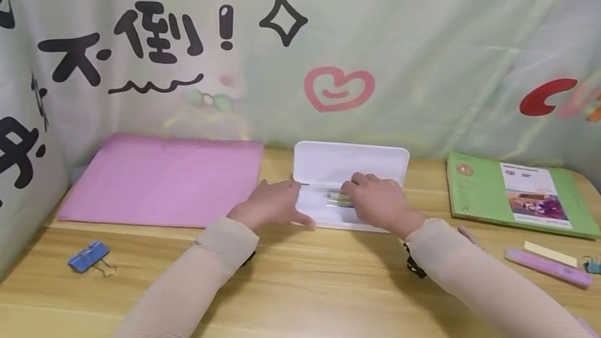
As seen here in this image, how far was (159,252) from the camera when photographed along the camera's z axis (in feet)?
1.80

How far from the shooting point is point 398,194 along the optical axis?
1.680 feet

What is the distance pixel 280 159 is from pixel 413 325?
0.41 meters

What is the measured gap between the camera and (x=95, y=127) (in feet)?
2.12

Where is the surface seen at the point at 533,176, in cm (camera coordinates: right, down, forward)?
(44.9, 1.6, 66.8)

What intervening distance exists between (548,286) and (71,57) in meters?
0.82

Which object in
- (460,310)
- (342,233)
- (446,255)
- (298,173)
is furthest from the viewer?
(298,173)

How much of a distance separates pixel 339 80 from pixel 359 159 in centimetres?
15.3

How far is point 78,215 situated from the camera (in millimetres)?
585

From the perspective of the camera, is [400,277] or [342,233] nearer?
[400,277]

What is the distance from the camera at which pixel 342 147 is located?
0.60m

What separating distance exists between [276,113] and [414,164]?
1.054ft

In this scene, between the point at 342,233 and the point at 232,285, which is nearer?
the point at 232,285

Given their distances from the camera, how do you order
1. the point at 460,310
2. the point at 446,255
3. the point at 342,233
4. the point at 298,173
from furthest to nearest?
the point at 298,173 > the point at 342,233 > the point at 460,310 > the point at 446,255

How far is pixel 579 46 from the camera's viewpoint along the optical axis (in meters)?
0.52

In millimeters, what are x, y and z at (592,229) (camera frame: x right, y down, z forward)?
(487, 113, 576)

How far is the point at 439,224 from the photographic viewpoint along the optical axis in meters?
0.45

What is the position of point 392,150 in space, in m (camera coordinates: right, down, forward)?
(0.159, -0.036, 0.601)

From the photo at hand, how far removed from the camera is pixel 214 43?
1.828 ft

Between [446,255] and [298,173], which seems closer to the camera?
[446,255]

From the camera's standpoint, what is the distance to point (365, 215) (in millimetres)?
530

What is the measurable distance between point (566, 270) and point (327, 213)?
0.37 meters

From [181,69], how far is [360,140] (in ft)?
1.18
